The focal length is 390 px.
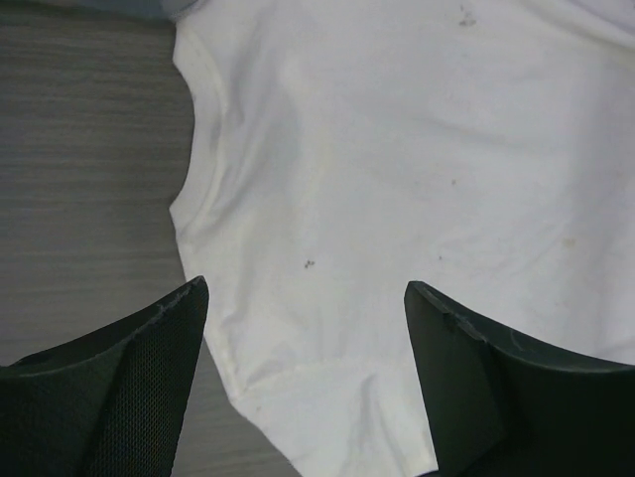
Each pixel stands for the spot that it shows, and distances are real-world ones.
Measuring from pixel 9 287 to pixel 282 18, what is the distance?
0.32m

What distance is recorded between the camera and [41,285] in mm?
318

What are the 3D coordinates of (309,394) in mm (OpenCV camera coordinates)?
(-9, 149, 379)

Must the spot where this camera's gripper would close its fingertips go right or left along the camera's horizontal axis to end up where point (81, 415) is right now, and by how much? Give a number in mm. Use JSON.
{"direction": "left", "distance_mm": 37}

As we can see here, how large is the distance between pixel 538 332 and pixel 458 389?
0.39 m

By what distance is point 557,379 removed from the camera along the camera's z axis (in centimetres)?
5.9

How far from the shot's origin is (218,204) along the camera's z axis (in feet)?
1.12

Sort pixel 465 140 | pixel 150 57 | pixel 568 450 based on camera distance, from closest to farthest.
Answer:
pixel 568 450, pixel 150 57, pixel 465 140

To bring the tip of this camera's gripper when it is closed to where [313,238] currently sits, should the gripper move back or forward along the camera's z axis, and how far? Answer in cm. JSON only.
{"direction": "forward", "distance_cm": 21.3}

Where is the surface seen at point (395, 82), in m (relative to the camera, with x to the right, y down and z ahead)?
(0.072, -0.147, 0.363)

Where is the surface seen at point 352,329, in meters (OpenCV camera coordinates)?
(0.033, 0.087, 0.381)

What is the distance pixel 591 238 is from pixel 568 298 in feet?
0.24

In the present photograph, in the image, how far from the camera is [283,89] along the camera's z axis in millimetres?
342

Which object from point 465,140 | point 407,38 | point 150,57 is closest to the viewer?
point 150,57

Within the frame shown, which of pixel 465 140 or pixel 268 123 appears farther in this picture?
pixel 465 140

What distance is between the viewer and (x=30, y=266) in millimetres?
315

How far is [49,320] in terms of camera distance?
1.057 feet

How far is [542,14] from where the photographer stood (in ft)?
1.27

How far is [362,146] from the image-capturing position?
0.36 m

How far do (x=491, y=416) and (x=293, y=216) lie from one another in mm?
289

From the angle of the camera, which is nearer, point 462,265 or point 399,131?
point 399,131

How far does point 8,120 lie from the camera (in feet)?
0.99

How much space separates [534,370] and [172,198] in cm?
31.8

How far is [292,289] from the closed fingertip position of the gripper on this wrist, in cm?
21.7

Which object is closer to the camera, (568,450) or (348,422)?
(568,450)

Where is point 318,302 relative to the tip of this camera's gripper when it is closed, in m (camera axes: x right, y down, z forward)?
(0.004, 0.041, 0.222)

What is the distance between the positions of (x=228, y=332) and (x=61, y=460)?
0.30 metres
